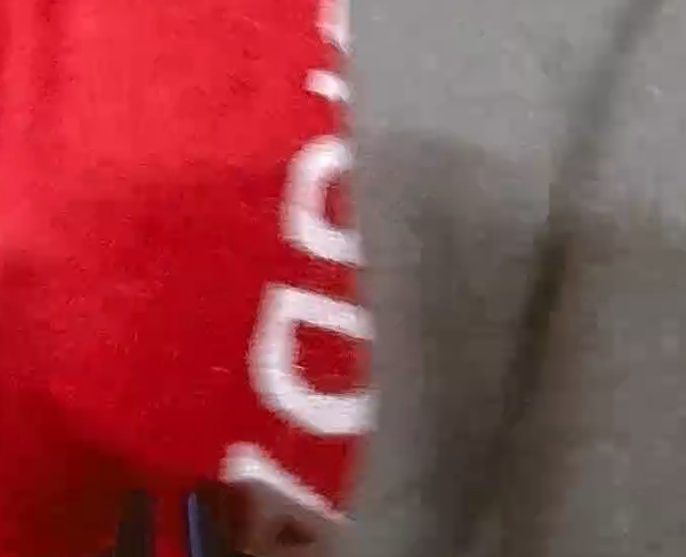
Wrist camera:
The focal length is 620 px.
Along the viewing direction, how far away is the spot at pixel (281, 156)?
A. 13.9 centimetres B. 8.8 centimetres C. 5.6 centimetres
A
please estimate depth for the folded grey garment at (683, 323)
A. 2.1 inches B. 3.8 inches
B
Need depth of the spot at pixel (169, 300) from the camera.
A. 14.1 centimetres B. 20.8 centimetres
A
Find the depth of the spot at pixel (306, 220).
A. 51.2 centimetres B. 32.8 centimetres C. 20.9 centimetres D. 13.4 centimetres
D
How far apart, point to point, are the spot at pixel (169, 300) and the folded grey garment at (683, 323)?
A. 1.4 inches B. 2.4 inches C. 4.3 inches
C
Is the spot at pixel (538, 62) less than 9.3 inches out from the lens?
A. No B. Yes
B
